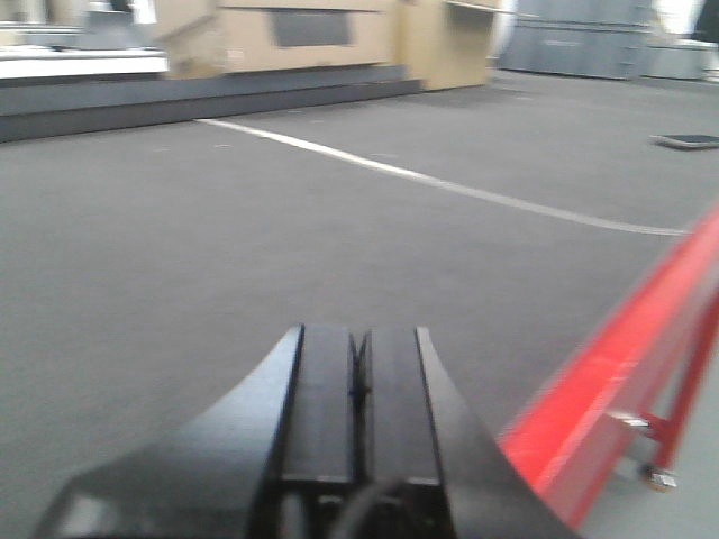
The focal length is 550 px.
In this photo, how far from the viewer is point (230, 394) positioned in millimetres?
99

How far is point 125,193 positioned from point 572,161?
68.4cm

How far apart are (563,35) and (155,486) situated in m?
2.89

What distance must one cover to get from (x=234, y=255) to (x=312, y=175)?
28.4 cm

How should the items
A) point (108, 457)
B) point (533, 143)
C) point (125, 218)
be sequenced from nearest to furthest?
point (108, 457)
point (125, 218)
point (533, 143)

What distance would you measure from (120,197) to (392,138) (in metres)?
0.52

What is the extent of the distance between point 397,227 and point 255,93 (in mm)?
680

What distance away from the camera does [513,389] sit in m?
0.35

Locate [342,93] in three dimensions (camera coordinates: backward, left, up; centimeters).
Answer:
(-134.5, 1.5, 36.2)

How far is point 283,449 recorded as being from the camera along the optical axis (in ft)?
0.28

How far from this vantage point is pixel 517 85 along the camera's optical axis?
1.93 meters

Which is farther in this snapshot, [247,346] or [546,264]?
[546,264]

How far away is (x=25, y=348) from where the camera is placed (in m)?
0.36

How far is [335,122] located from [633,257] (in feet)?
2.34

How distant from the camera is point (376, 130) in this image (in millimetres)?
1078

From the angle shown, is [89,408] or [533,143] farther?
[533,143]

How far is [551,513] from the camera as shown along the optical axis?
0.08 metres

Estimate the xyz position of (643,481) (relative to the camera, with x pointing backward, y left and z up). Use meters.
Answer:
(-1.256, -0.664, -0.538)

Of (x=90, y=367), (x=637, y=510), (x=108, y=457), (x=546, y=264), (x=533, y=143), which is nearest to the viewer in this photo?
(x=108, y=457)

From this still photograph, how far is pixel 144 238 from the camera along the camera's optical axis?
551 millimetres

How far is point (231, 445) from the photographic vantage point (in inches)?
3.14

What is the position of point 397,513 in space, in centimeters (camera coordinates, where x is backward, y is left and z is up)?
(-7.8, -0.7, -3.8)

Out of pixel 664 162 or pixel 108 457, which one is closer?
pixel 108 457
